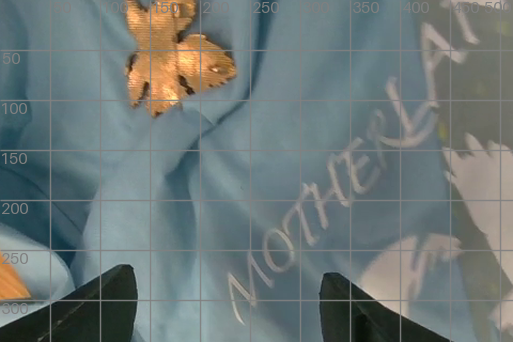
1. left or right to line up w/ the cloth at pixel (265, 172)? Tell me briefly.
It's right for the cloth at pixel (265, 172).
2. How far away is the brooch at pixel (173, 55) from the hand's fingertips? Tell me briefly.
0.080m from the fingertips.
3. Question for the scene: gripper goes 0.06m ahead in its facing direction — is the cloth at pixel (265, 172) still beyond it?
no
